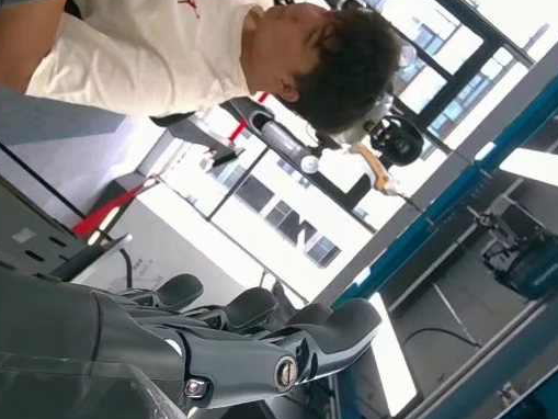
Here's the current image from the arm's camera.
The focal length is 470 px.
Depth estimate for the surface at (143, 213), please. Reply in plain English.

It's roughly 18.1 feet from the lens.

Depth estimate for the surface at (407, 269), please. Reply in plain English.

It's roughly 14.7 feet from the lens.

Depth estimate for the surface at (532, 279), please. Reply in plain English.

It's roughly 6.9 feet from the lens.

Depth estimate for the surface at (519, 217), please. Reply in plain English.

It's roughly 7.0 feet from the lens.

